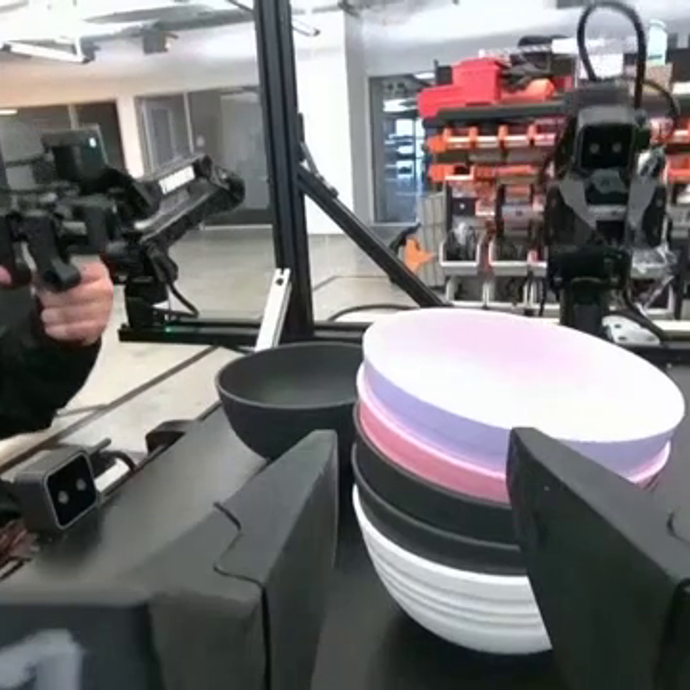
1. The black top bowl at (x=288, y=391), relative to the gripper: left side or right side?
left
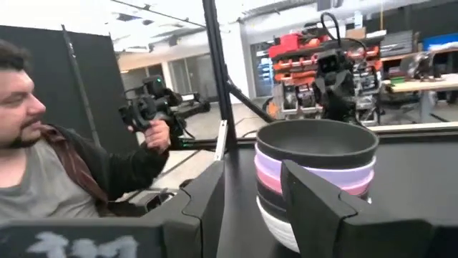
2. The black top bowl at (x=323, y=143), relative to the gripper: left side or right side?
right
